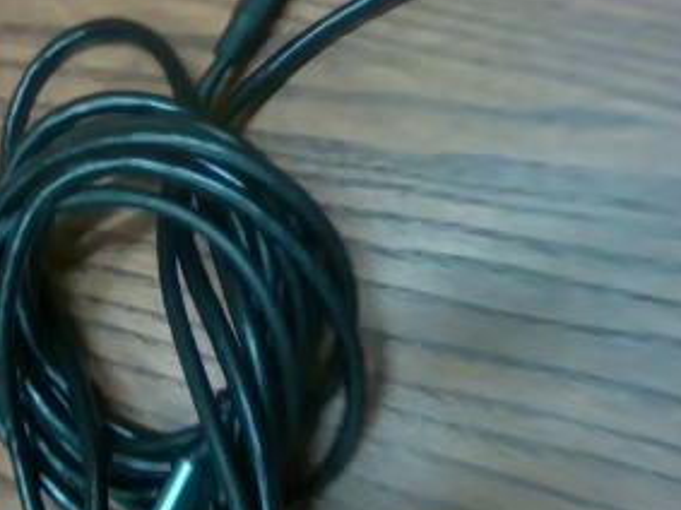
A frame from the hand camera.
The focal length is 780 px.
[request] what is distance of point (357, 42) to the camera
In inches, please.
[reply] 7.4
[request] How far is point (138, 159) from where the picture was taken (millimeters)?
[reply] 146
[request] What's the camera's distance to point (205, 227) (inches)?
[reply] 5.7
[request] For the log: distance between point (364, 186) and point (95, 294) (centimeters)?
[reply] 7.1
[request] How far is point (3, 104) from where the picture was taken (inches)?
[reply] 7.9
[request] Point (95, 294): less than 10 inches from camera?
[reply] Yes.
